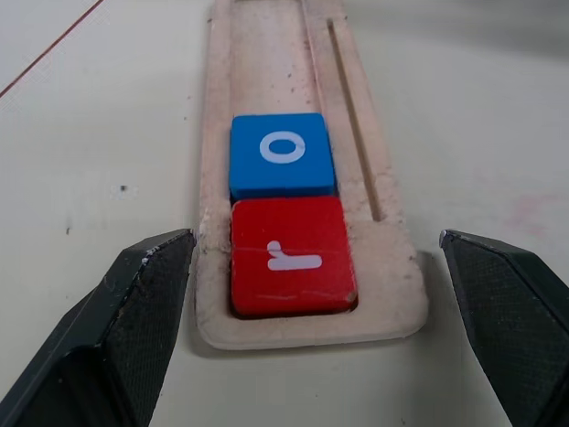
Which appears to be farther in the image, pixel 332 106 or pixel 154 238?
pixel 332 106

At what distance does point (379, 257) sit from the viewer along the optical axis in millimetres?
96

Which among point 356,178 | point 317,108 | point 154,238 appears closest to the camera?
point 154,238

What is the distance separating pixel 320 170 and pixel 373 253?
0.094 ft

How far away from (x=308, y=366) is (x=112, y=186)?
8.2 centimetres

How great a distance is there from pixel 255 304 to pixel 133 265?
30mm

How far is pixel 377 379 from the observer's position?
8.8 cm

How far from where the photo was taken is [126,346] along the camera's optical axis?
0.203ft

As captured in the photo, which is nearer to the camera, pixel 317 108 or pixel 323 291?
pixel 323 291

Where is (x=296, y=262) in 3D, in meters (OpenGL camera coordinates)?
(0.003, -0.013, -0.092)

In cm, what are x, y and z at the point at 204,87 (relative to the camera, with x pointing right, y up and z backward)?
(-3.2, 5.0, -14.3)

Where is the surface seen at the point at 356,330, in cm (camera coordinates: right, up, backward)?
(1.7, -2.8, -8.6)

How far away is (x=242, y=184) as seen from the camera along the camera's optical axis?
0.342 ft

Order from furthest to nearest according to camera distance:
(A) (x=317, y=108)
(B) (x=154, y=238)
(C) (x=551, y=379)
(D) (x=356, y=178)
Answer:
1. (A) (x=317, y=108)
2. (D) (x=356, y=178)
3. (B) (x=154, y=238)
4. (C) (x=551, y=379)

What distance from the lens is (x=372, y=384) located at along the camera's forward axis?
8.7 centimetres

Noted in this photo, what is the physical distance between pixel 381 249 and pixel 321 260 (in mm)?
17

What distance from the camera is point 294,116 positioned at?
0.12 metres

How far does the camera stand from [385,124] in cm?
12.9

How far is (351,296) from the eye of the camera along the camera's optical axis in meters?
0.09

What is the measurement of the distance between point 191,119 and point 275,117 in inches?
1.36

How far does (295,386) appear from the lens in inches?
3.41
